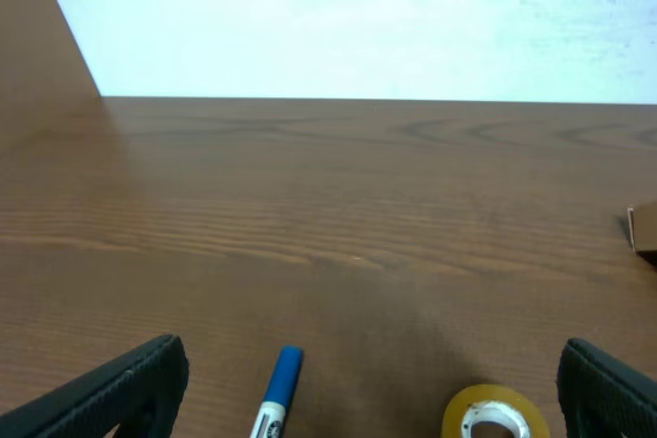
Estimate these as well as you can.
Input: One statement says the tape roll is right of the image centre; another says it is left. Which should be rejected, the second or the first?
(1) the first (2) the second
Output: 2
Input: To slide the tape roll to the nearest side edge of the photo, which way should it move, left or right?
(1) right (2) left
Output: 1
